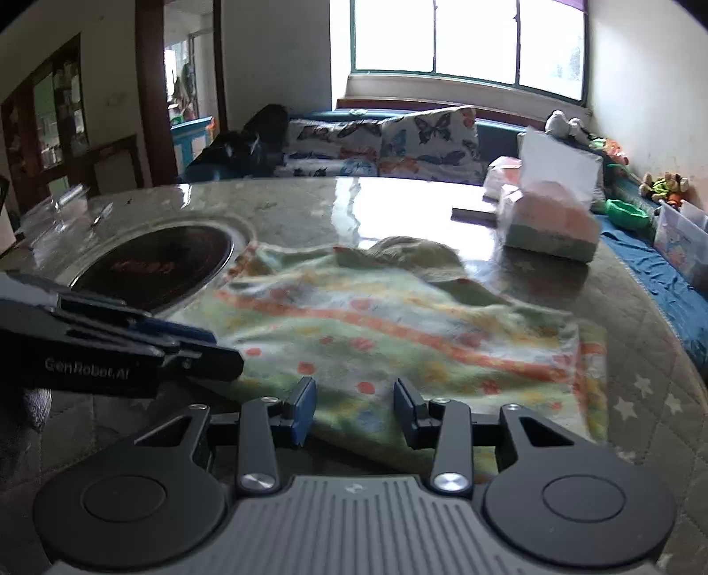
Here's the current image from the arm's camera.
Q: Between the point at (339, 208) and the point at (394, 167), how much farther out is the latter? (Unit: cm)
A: It's 128 cm farther away.
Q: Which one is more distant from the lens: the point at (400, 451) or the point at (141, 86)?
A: The point at (141, 86), it's more distant.
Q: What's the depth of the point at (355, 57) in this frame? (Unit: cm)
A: About 219 cm.
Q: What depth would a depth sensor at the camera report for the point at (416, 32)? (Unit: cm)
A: It's 197 cm away.
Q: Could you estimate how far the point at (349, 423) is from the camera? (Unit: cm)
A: It's 16 cm away.
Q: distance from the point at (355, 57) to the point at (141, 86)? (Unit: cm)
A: Somewhere around 182 cm.
